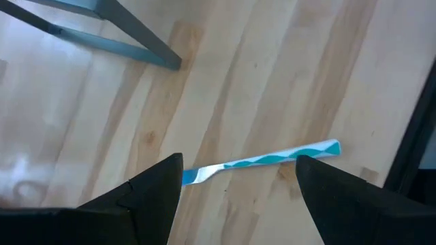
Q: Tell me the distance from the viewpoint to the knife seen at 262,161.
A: 0.236m, roughly.
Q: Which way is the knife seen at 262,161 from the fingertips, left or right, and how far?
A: Should be 0.035m right.
